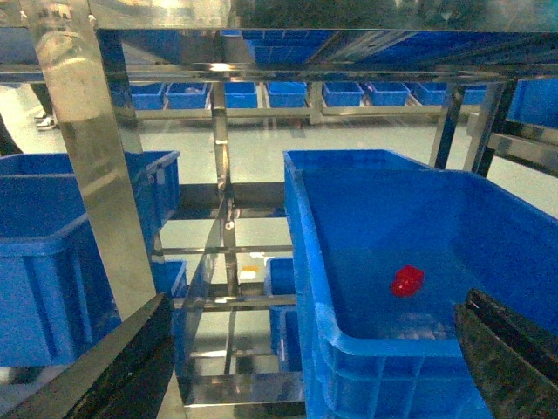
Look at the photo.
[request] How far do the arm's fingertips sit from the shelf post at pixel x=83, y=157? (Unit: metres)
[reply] 0.207 m.
